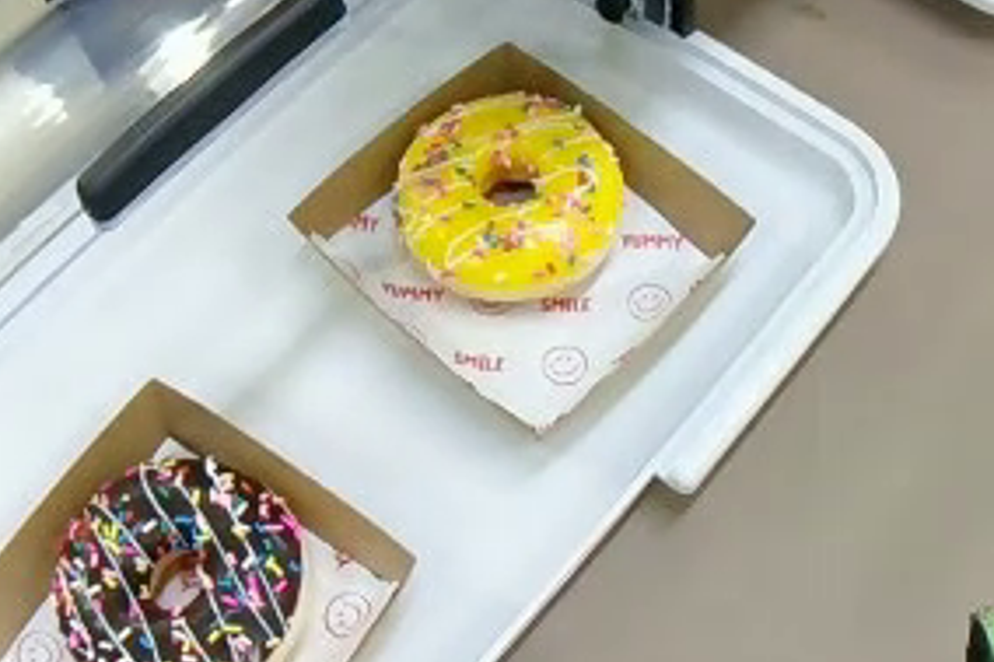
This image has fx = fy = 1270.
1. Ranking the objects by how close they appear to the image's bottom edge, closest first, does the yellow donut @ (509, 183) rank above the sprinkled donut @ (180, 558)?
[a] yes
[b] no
b
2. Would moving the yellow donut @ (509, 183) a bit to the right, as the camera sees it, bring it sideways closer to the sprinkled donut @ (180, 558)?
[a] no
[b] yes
a
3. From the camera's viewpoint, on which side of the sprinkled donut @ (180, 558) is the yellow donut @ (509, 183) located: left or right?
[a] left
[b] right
b
